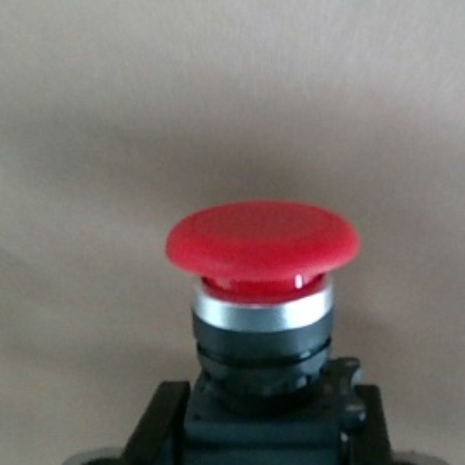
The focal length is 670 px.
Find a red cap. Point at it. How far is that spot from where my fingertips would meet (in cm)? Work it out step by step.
Where the fingertips would meet: at (272, 425), depth ~ 16.4 cm
Red cap: at (261, 252), depth ~ 14.3 cm
Ahead = object depth - fingertip depth = 14.3 - 16.4 = -2.1 cm
Right of the fingertips ~ -0.1 cm
Down from the fingertips ~ -4.5 cm
Total distance = sqrt(ahead**2 + right**2 + down**2) = sqrt((-2.1)**2 + (-0.1)**2 + (-4.5)**2) = 5.0 cm
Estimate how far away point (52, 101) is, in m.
0.198
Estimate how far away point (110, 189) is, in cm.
20.3
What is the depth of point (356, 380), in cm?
16.2
